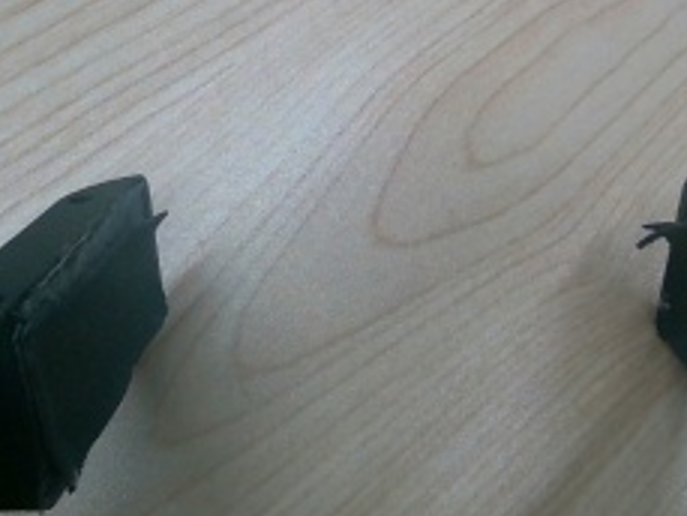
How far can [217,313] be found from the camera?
4.05 inches

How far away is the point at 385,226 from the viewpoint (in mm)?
107

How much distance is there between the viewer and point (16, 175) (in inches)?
4.48

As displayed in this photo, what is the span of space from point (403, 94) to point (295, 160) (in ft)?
0.077

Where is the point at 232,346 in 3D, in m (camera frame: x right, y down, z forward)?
(-0.017, 0.013, 0.101)

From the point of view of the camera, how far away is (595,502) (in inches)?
3.57

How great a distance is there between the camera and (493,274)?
10.3cm

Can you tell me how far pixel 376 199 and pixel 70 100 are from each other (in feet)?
0.195

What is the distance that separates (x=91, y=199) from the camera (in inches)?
3.29

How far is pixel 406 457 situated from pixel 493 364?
0.062 ft

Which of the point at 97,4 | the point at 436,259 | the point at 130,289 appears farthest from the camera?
the point at 97,4

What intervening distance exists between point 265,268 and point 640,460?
0.063 m

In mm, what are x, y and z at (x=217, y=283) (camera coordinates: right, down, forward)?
(-20, 4, 105)

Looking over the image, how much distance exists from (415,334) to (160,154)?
54mm

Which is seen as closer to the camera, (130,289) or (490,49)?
(130,289)

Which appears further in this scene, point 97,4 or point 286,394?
point 97,4

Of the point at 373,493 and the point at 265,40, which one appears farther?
the point at 265,40

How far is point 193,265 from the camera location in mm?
106

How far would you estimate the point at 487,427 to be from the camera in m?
0.095

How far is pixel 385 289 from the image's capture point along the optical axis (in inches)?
4.07

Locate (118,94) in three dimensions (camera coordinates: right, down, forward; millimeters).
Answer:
(-41, -30, 119)

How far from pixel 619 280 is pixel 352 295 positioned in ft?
0.140

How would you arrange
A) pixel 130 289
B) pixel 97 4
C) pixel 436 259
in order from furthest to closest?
pixel 97 4, pixel 436 259, pixel 130 289
